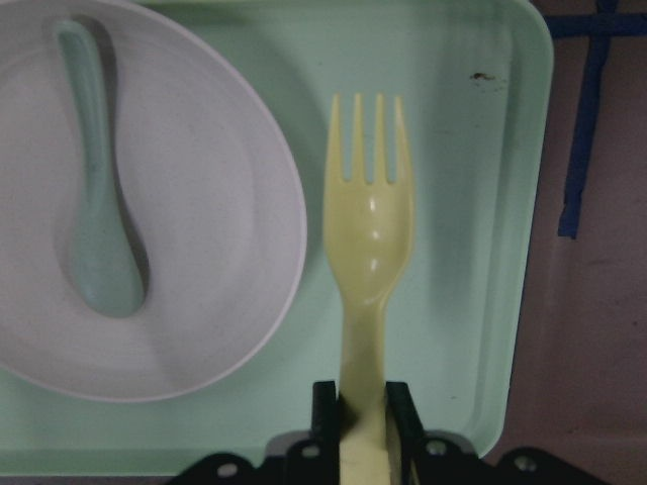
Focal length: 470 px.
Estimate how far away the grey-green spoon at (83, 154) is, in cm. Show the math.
True span: about 14.4 cm
Opposite edges: (58, 21), (114, 316)
Span in pixels = sqrt((114 - 58)^2 + (316 - 21)^2) = 300 px
Depth = focal length * true span / span in pixels = 470 * 14.4 / 300 = 22.6 cm
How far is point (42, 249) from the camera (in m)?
0.24
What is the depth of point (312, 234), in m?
0.24
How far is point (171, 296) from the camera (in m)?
0.25
